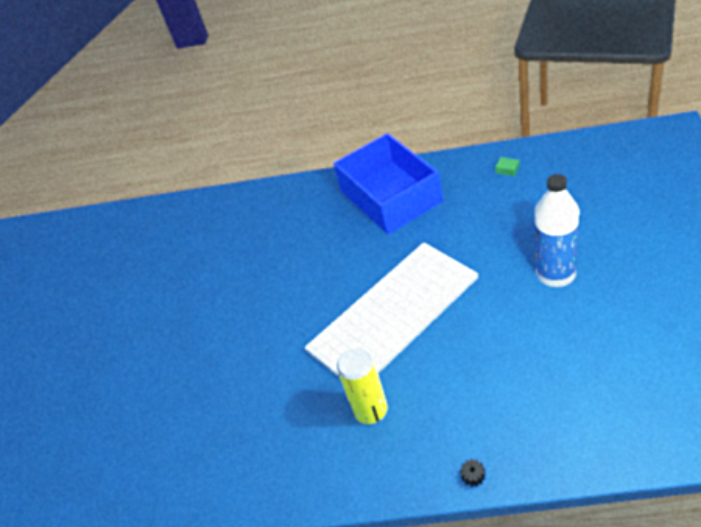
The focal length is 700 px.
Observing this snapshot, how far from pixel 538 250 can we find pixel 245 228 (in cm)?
61.1

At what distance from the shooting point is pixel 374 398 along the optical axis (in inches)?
40.91

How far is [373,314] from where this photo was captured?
1.213 m

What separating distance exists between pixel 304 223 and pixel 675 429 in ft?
2.573

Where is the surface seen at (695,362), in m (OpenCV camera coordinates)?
(0.525, 0.151, 1.036)

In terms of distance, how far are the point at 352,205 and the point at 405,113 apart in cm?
135.3

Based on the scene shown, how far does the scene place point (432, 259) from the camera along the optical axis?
1.267 meters

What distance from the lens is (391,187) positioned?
56.83 inches

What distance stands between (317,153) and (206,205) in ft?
3.762

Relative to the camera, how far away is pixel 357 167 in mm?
1455

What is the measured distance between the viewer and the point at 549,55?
1969 mm

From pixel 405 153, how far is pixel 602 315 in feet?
1.700

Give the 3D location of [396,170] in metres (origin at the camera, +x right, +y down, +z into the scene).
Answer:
(0.098, -0.197, 1.478)

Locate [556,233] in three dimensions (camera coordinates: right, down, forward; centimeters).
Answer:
(32.8, -4.8, 109.3)

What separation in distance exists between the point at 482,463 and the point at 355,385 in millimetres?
209

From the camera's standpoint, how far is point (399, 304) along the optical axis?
121.1cm

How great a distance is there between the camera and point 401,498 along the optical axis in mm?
995

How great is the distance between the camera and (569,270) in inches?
45.79

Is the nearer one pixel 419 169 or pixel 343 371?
pixel 343 371
